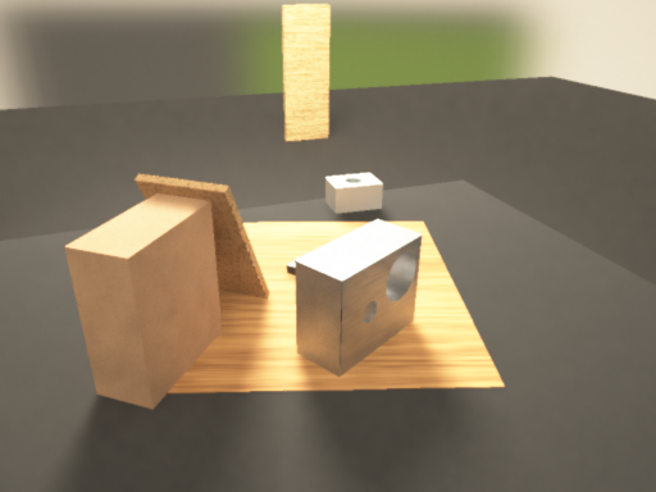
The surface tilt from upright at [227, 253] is 27 degrees.
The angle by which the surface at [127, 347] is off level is 90 degrees.
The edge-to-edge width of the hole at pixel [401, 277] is 0.04 metres.
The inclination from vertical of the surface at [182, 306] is 0 degrees.
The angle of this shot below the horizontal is 26 degrees.
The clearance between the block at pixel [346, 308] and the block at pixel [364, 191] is 0.22 metres.
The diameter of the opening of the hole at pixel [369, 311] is 0.02 metres.
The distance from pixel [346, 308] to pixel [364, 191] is 0.34 metres.
